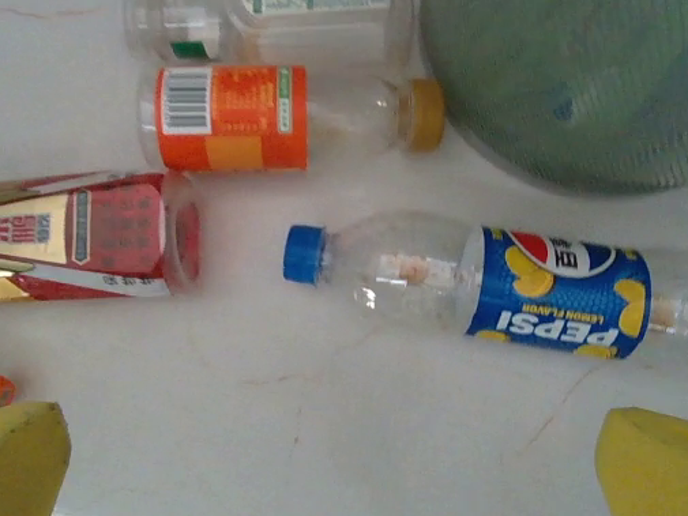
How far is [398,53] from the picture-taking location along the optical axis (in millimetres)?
290

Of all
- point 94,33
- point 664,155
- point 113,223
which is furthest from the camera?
point 94,33

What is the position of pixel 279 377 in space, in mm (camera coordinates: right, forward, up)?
(-36, 303, -67)

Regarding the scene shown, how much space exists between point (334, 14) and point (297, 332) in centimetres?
17.3

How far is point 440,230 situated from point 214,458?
0.176 m

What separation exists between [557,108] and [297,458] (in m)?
0.221

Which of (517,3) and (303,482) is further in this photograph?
(303,482)

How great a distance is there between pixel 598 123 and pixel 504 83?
0.142 ft

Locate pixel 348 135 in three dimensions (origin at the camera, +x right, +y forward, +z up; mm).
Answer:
(2, 295, 68)

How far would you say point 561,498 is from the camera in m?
0.294

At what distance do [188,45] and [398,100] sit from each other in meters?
0.121

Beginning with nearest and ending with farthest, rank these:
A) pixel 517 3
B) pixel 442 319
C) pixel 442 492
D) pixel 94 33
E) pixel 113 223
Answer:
pixel 517 3
pixel 113 223
pixel 442 319
pixel 442 492
pixel 94 33

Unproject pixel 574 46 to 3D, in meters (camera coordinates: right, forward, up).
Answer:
(0.078, 0.181, 0.072)

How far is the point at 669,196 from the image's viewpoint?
0.313m

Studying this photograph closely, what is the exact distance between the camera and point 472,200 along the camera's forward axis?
1.031ft

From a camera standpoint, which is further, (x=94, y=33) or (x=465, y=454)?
(x=94, y=33)

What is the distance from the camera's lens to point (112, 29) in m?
0.330

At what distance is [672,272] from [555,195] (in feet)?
0.263

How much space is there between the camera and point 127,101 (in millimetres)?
324

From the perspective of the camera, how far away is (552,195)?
0.314m

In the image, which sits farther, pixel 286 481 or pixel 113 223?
pixel 286 481

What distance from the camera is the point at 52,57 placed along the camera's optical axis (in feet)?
1.078

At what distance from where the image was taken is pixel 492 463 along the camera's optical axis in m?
0.297
